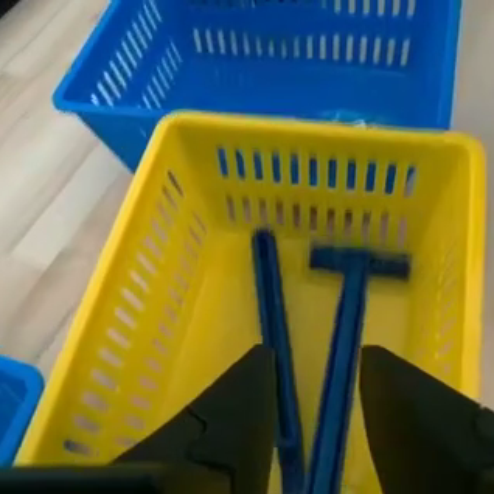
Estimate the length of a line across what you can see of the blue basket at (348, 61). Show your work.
True size ≈ 15.2 cm
Opposite edges: (61, 84), (452, 84)
Apparent size = 452 - 61 = 391 px
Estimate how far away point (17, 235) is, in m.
0.239
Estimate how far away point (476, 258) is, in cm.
14.3
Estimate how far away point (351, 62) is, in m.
0.265
